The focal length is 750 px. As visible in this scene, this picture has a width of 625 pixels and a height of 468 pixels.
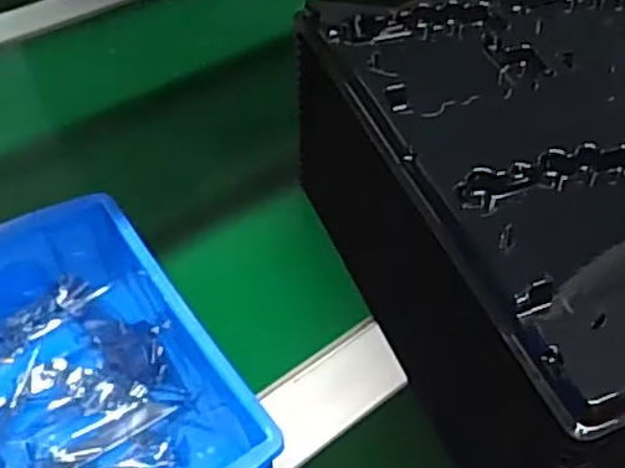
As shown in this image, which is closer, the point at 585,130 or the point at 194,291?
the point at 585,130

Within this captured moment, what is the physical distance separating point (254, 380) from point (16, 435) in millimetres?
120

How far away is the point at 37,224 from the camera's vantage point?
1.373ft

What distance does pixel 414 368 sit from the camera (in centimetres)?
40.2

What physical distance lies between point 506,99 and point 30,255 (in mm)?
264

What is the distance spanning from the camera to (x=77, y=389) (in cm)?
39.9

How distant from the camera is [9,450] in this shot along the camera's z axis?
0.377 meters

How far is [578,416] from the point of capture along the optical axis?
0.250 meters

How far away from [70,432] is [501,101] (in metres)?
0.268

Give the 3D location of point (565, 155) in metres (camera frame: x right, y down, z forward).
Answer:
(0.118, -0.036, 0.339)

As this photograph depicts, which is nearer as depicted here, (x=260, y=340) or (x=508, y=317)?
(x=508, y=317)

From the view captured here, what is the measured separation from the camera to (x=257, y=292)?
47.1 cm

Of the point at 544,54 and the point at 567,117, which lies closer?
the point at 567,117

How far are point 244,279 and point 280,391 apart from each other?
0.301ft

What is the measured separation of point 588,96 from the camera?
371 mm

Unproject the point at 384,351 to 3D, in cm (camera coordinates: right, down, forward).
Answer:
(4.1, 6.7, 41.8)

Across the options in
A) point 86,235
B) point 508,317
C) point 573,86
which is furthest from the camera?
point 86,235

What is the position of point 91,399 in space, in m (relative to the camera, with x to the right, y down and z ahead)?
(-0.112, 0.085, 0.395)

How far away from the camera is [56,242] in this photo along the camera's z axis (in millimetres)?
428

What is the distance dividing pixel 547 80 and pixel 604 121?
46mm

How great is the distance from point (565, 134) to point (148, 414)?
0.817 ft

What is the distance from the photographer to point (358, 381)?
0.408m

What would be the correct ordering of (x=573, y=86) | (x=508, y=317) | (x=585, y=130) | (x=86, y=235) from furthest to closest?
(x=86, y=235), (x=573, y=86), (x=585, y=130), (x=508, y=317)
